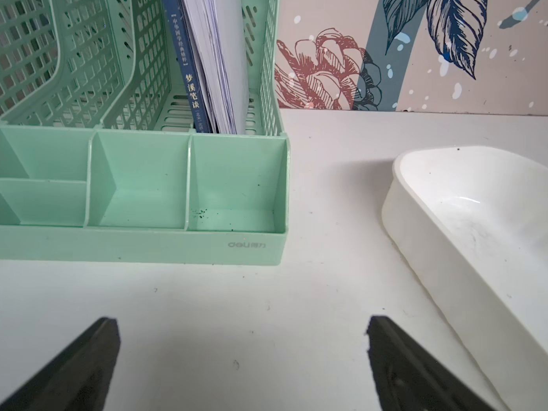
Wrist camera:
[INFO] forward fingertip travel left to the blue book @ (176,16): 14.2 centimetres
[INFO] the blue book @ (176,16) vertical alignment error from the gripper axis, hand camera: 9.8 centimetres up
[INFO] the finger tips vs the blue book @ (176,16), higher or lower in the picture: lower
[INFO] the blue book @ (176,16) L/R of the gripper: left
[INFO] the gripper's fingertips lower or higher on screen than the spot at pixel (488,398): higher
